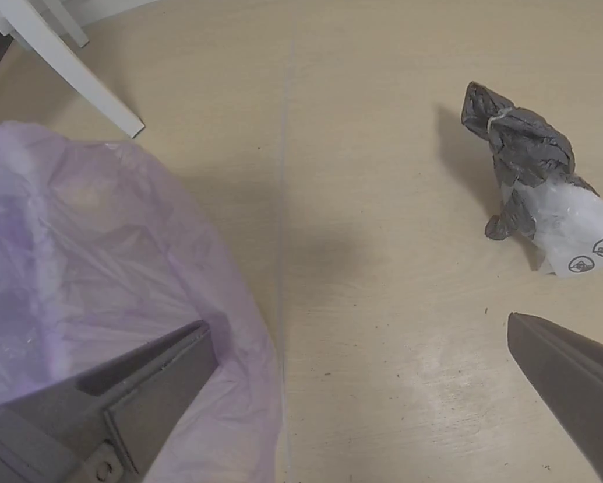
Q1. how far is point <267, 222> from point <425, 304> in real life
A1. 18.3 cm

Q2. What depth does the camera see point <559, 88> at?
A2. 27.5 cm

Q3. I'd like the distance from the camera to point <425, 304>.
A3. 27.7 cm

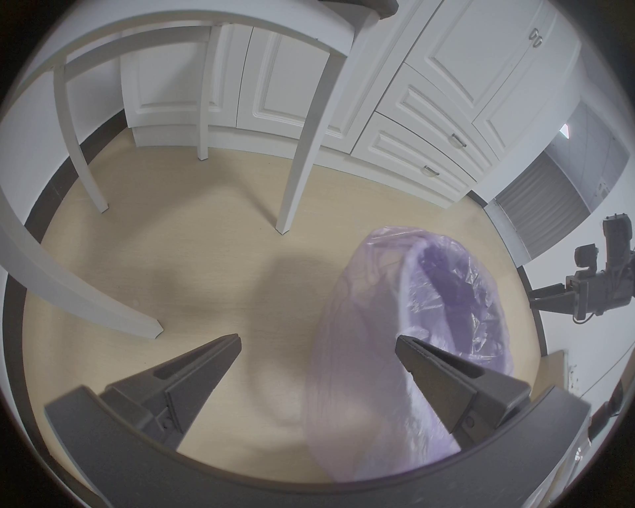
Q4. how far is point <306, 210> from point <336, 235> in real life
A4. 11.0 cm

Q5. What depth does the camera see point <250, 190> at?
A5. 44.0 cm

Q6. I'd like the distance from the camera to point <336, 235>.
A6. 46.2 cm

